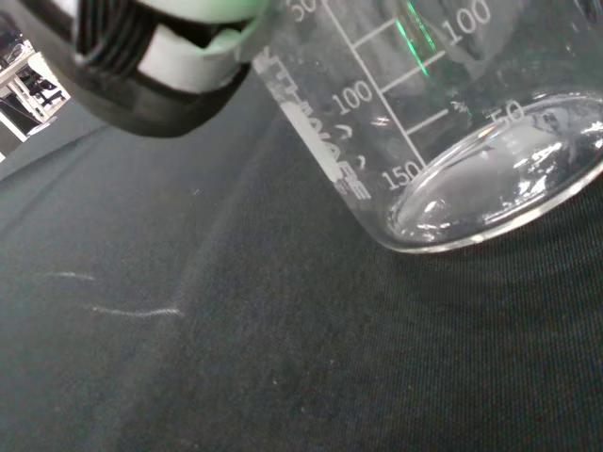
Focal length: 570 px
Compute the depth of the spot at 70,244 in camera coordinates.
I'd say 294 mm.
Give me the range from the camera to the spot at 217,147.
Around 285 mm.
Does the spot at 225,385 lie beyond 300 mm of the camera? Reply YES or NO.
NO.
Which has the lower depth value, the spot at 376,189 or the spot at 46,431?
The spot at 376,189 is the nearer one.
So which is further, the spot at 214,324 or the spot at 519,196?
The spot at 214,324, I'd say.
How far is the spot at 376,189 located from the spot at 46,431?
Best guess: 120 mm.
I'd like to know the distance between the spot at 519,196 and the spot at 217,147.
roughly 186 mm
